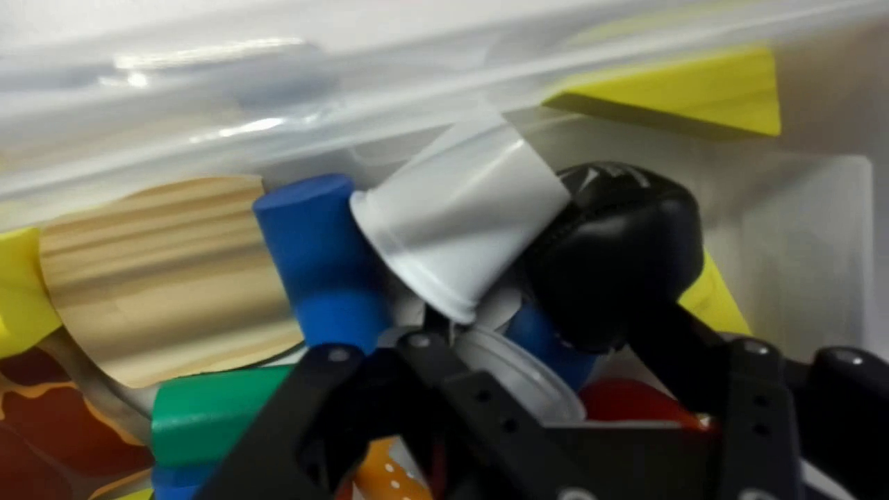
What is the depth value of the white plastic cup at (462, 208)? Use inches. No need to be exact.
5 inches.
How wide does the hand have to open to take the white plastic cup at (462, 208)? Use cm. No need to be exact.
5 centimeters.
